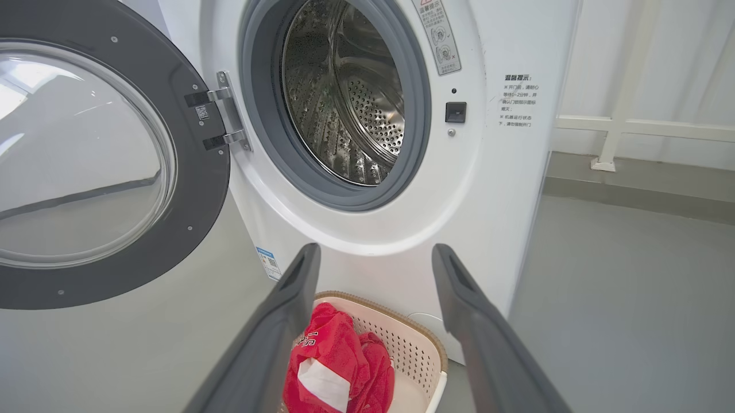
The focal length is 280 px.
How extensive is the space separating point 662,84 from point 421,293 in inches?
37.28

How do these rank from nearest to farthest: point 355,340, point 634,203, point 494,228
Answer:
1. point 494,228
2. point 355,340
3. point 634,203

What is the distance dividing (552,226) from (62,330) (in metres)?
1.328

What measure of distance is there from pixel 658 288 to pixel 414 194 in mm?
638

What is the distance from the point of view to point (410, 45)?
287 mm

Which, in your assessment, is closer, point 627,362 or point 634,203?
point 627,362

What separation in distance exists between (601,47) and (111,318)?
151.0 centimetres

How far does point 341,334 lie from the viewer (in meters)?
0.402

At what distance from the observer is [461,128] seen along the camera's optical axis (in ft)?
1.000

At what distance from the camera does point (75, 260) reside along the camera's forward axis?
1.269ft

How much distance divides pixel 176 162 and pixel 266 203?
0.554 ft

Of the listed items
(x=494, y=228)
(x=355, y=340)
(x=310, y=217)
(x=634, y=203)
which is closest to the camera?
(x=494, y=228)

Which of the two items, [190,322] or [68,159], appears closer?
[68,159]

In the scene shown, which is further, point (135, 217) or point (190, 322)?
point (190, 322)

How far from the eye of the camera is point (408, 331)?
1.479 feet

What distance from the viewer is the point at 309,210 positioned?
525 mm

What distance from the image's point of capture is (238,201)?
2.016ft

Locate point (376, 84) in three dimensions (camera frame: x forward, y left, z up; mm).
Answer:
(657, -23, 286)

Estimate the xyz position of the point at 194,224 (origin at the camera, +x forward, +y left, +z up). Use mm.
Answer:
(486, 302, -33)

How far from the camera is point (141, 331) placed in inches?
25.33

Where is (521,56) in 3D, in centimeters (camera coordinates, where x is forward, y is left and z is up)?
(23.1, -12.9, 12.5)

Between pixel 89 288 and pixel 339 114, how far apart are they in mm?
575

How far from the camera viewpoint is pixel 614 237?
732 mm
